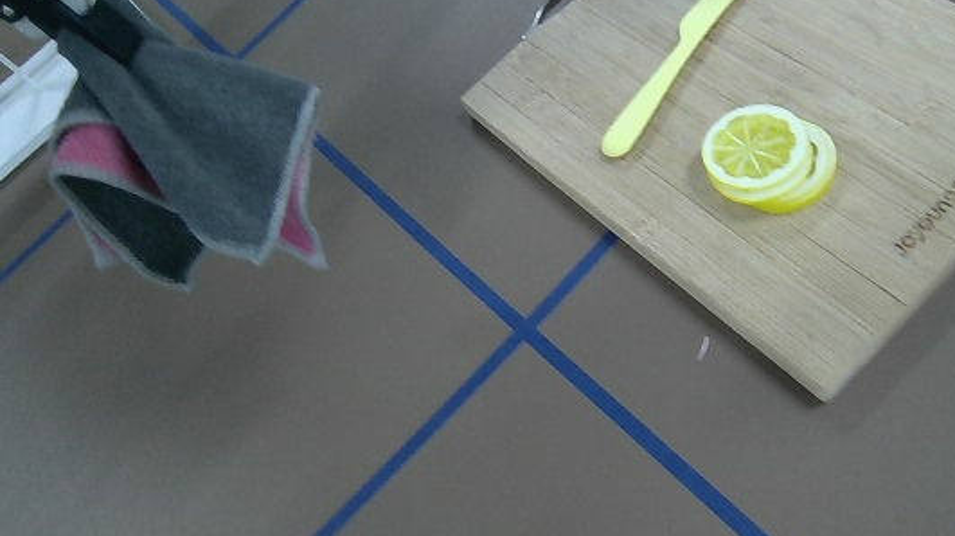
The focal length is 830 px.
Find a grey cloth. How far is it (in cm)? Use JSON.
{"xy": [218, 126], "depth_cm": 42.1}
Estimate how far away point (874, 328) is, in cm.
43.0
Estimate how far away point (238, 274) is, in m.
0.603
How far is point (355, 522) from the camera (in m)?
0.488
